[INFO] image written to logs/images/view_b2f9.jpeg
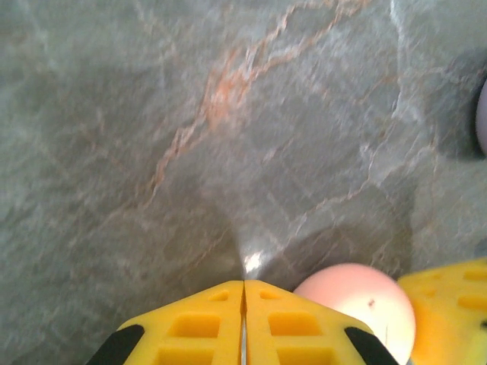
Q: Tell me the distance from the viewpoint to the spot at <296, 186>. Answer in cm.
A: 9.3 cm
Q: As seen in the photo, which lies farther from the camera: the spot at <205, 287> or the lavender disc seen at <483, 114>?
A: the lavender disc seen at <483, 114>
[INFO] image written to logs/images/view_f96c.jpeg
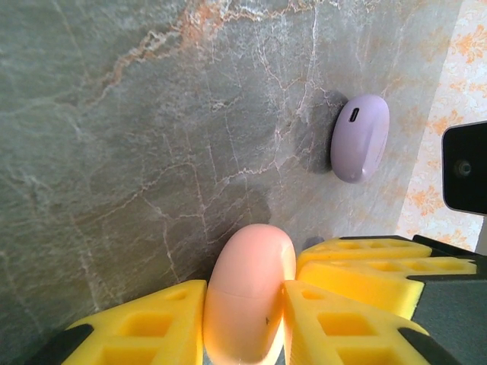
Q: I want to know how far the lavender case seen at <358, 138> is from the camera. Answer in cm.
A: 14.7 cm
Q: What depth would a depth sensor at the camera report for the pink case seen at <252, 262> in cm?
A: 8.6 cm
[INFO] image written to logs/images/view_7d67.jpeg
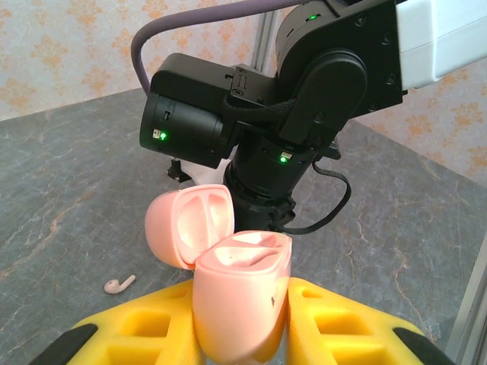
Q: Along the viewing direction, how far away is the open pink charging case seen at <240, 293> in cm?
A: 6.5 cm
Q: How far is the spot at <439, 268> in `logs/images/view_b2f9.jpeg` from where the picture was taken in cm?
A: 11.6 cm
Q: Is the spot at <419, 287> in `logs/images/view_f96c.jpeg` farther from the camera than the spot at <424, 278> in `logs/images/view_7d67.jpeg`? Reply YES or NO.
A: NO
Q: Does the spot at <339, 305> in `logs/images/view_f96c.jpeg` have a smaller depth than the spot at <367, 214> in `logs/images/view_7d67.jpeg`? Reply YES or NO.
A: YES
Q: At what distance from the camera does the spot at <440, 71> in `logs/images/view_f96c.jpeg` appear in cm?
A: 47.3 cm
